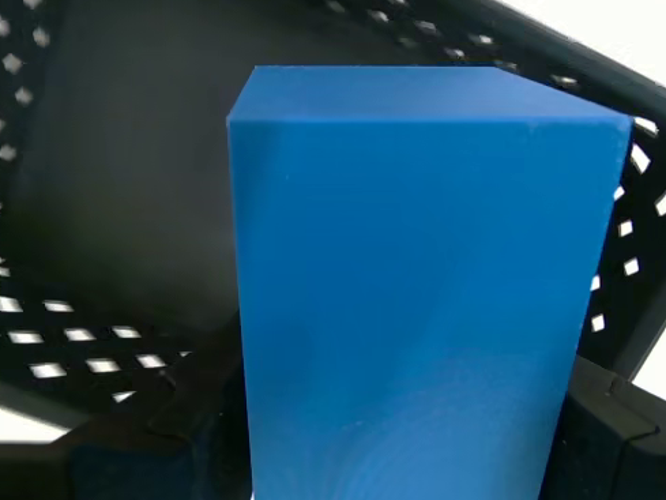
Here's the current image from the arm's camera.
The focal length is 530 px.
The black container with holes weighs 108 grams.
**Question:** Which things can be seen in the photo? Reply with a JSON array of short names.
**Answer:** ["blue block", "black basket with holes", "gripper fingers"]

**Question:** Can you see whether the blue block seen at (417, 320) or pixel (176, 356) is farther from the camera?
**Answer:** pixel (176, 356)

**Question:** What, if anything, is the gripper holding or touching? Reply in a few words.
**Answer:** A blue block

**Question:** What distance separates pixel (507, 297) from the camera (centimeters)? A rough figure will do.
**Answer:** 6

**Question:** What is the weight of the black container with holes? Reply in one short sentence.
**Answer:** The black container with holes weighs 108 grams.

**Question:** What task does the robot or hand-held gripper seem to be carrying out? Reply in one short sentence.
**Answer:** It seems to be picking up a block from a basket or placing it there.

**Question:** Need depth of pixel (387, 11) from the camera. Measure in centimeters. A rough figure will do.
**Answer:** 16

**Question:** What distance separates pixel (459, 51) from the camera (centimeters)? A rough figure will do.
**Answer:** 17

